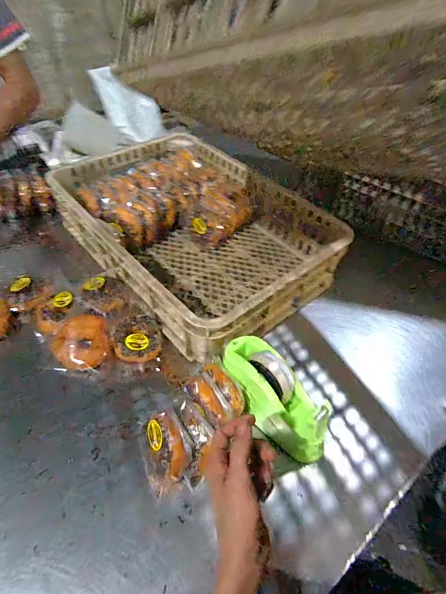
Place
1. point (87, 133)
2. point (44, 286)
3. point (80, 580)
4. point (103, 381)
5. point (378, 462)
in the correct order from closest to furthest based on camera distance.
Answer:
point (80, 580), point (378, 462), point (103, 381), point (44, 286), point (87, 133)

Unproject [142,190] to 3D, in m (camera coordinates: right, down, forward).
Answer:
(-0.206, -0.271, 0.881)

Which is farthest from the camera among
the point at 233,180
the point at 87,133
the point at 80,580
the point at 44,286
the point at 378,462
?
the point at 87,133

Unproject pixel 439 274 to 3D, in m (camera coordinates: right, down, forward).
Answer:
(0.556, -0.058, 0.888)

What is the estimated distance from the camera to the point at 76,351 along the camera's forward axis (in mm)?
638

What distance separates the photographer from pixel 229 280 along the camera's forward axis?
793 millimetres

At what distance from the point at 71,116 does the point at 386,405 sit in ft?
8.756

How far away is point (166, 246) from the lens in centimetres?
86.8

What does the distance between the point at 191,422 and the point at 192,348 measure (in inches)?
6.46

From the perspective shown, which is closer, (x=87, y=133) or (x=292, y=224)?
(x=292, y=224)

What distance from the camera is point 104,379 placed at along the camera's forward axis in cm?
61.9

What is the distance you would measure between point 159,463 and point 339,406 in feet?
1.050

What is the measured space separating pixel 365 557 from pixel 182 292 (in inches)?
21.35

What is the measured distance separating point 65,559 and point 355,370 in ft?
1.785

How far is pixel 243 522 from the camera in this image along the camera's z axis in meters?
0.314

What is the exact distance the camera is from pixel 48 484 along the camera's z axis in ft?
1.648

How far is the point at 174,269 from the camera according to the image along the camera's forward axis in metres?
0.817

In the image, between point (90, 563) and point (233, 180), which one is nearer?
point (90, 563)

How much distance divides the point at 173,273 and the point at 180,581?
0.558 meters

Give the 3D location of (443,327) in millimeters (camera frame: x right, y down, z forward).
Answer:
(478, 65, 749)

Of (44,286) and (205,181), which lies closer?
(44,286)

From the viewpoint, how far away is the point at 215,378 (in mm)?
537

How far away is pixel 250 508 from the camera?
0.320m
